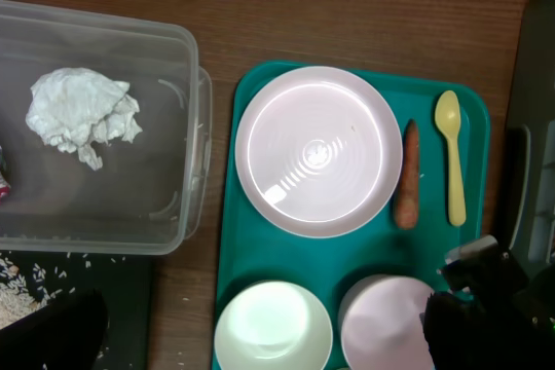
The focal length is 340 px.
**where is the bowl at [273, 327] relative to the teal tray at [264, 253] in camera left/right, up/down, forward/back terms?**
right 0.4 inches, down 3.3 inches and back 0.2 inches

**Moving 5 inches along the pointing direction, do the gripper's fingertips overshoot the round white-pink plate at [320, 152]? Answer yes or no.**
no

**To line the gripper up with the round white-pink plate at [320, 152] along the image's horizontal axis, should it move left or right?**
right

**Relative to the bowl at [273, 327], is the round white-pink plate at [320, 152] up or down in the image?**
up

